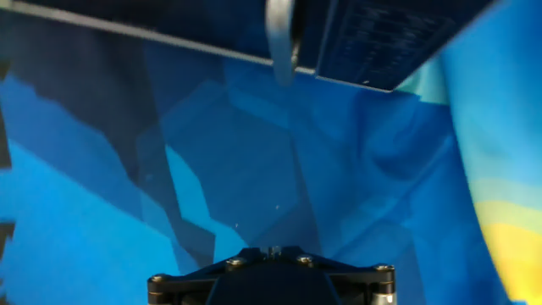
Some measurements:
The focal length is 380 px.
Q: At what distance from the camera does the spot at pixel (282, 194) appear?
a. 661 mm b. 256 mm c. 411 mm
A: c.
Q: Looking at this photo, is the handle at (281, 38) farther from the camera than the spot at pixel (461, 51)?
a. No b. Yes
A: a.
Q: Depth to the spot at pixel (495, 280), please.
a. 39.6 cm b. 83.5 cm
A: a.
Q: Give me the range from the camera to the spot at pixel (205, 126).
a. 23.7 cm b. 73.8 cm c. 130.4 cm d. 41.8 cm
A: d.
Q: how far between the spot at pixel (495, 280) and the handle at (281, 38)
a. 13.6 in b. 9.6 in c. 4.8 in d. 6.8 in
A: a.
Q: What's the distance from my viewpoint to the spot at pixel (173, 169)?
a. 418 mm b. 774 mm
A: a.
